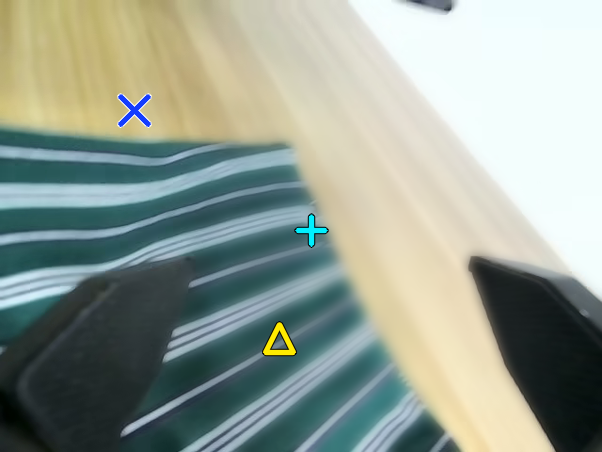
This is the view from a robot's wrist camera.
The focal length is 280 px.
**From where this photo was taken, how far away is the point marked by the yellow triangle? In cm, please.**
The point marked by the yellow triangle sits about 15.6 centimetres away.

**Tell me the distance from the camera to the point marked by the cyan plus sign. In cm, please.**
The point marked by the cyan plus sign sits about 22.1 centimetres away.

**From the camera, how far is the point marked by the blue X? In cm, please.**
Its depth is about 19.5 centimetres.

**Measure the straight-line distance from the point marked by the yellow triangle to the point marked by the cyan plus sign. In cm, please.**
Straight line: 9.1 centimetres.

